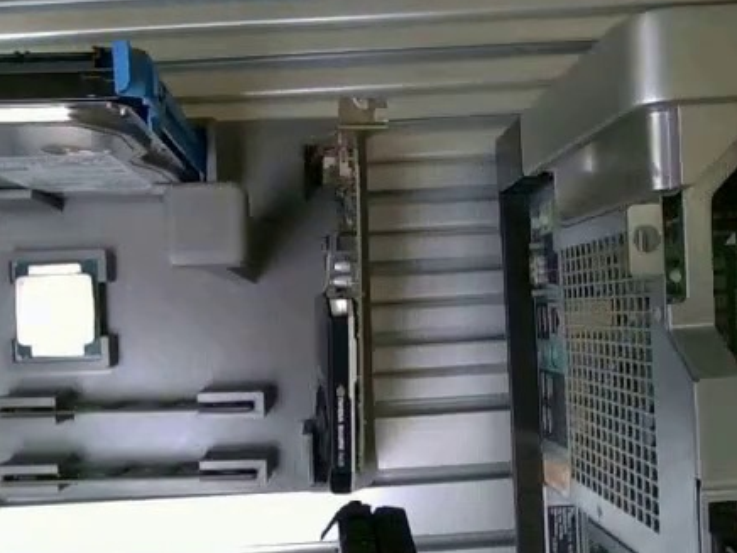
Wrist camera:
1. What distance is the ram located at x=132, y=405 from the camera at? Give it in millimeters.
Around 353 millimeters.
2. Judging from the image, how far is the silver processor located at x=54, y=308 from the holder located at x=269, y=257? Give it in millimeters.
Estimated: 118 millimeters.
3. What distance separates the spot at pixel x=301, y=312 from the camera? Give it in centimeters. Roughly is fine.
Depth: 36 centimeters.
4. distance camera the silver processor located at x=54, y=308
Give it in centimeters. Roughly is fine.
Close to 34 centimeters.
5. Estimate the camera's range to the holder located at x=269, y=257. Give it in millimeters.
The depth is 366 millimeters.
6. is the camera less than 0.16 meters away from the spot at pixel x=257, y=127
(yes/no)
No.
